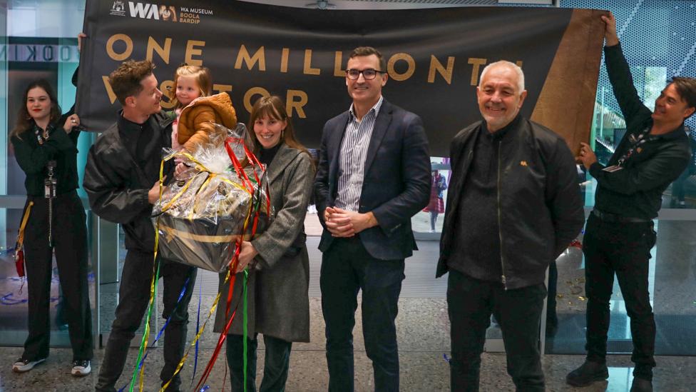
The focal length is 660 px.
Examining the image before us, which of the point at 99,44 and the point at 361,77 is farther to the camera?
the point at 99,44

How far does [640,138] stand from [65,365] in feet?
11.0

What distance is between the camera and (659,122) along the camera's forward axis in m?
3.31

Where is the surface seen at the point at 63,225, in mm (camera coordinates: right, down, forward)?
(-1551, 160, 3578)

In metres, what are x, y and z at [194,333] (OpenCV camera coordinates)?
(-0.97, 0.87, 4.13)

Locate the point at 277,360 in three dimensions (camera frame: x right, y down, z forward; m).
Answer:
(-0.31, 0.71, 2.83)

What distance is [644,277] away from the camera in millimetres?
3363

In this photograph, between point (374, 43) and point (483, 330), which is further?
point (374, 43)

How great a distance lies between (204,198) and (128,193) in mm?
581

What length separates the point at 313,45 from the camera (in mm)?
3471

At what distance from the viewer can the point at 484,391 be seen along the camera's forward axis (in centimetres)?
346

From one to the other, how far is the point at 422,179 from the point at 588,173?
1754 mm

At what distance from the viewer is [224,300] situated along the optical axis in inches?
112

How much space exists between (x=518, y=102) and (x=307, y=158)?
0.90 meters

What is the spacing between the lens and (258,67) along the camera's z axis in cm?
346

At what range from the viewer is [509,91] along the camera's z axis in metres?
2.51

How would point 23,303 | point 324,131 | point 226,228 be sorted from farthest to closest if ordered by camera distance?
point 23,303
point 324,131
point 226,228

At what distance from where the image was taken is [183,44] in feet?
11.2

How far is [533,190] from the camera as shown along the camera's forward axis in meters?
2.52

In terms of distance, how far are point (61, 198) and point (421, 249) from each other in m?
2.23

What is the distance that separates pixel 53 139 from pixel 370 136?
1.78 m

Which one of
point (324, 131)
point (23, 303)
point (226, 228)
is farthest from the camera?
point (23, 303)
